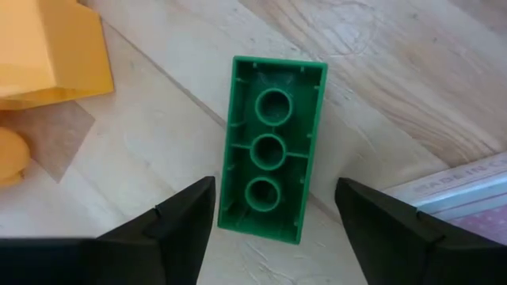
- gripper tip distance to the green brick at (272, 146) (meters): 0.022
